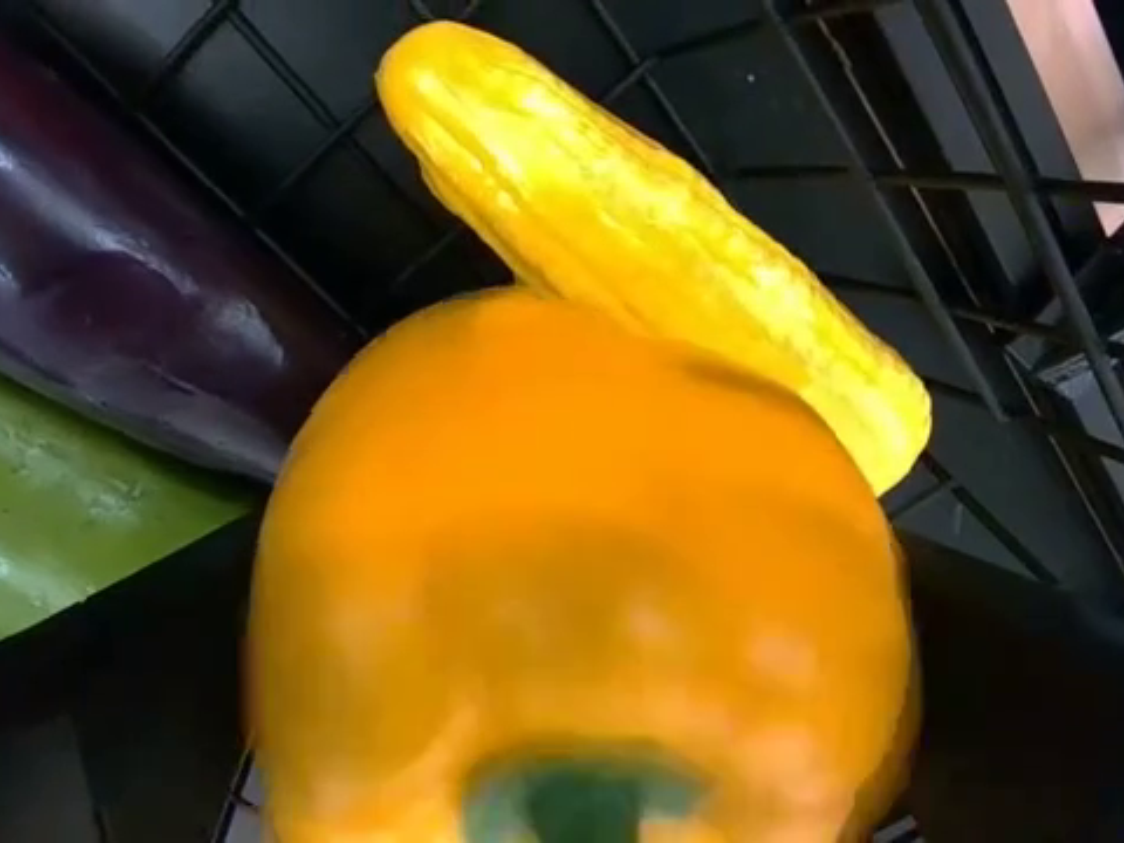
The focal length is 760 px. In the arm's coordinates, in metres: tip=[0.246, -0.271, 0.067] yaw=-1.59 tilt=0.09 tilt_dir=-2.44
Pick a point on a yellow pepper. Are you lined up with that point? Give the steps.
Yellow pepper: at (572, 563)
Where the gripper would land: (568, 545)
Gap right in the picture ≈ -0.005 m
Gap up in the picture ≈ 0.022 m (as if seen from straight overhead; perspective puts the point's pixel below the landing spot)
Picture right, in the arm's axes = (cos(yaw), sin(yaw)) = (cos(-1.59), sin(-1.59)) = (-0.019, -1.000)
Picture up, in the arm's axes = (-sin(yaw), cos(yaw)) = (1.000, -0.019)
Move = gap right · picture right + gap up · picture up = -0.005 · (-0.019, -1.000) + 0.022 · (1.000, -0.019) = (0.022, 0.005) m
Goal = tip + move = (0.246, -0.271) + (0.022, 0.005) = (0.268, -0.266) m
Length of the move = √(0.022² + 0.005²) = 0.023 m
Lined up (within 0.02 m)? 0.023 ≥ 0.02, so no
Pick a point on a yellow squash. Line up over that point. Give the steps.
Yellow squash: at (663, 209)
Where the gripper would land: (568, 545)
Gap right in the picture ≈ 0.019 m
Gap up in the picture ≈ 0.041 m
Picture right, in the arm's axes = (cos(yaw), sin(yaw)) = (cos(-1.59), sin(-1.59)) = (-0.019, -1.000)
Picture up, in the arm's axes = (-sin(yaw), cos(yaw)) = (1.000, -0.019)
Move = gap right · picture right + gap up · picture up = 0.019 · (-0.019, -1.000) + 0.041 · (1.000, -0.019) = (0.041, -0.020) m
Goal = tip + move = (0.246, -0.271) + (0.041, -0.020) = (0.287, -0.291) m
Length of the move = √(0.041² + (-0.020)²) = 0.046 m
Lined up before moving (within 0.02 m)? 0.046 ≥ 0.02, so no
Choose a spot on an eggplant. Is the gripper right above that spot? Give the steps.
Eggplant: at (8, 235)
Where the gripper would land: (568, 545)
Gap right in the picture ≈ -0.082 m
Gap up in the picture ≈ 0.040 m
Picture right, in the arm's axes = (cos(yaw), sin(yaw)) = (cos(-1.59), sin(-1.59)) = (-0.019, -1.000)
Picture up, in the arm's axes = (-sin(yaw), cos(yaw)) = (1.000, -0.019)
Move = gap right · picture right + gap up · picture up = -0.082 · (-0.019, -1.000) + 0.040 · (1.000, -0.019) = (0.042, 0.081) m
Goal = tip + move = (0.246, -0.271) + (0.042, 0.081) = (0.288, -0.190) m
Length of the move = √(0.042² + 0.081²) = 0.091 m
Lined up (within 0.02 m)? 0.091 ≥ 0.02, so no
